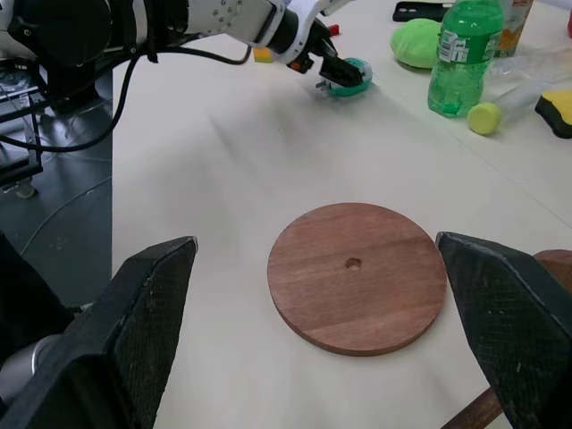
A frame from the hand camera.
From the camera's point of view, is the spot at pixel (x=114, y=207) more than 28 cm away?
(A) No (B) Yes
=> B
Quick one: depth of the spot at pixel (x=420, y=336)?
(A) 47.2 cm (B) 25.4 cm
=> B
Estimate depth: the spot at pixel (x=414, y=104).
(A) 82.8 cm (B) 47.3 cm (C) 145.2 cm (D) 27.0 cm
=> B
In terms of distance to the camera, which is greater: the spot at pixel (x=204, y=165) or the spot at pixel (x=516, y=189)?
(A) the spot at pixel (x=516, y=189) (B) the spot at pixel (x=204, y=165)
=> B
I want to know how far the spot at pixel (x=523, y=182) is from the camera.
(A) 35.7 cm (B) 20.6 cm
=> A
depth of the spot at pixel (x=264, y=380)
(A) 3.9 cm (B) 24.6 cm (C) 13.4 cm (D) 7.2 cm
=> B
